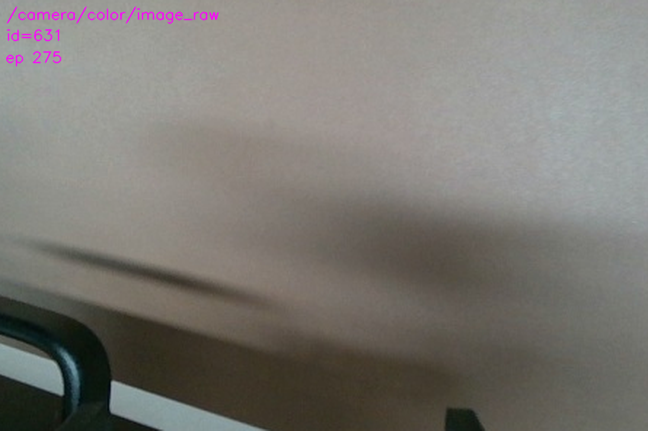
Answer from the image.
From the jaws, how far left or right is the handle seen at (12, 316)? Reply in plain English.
81 mm to the left, roughly.

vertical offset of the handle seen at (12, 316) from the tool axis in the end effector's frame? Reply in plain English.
29 mm up in the wrist view.

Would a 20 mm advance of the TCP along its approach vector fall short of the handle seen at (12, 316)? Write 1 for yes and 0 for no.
0

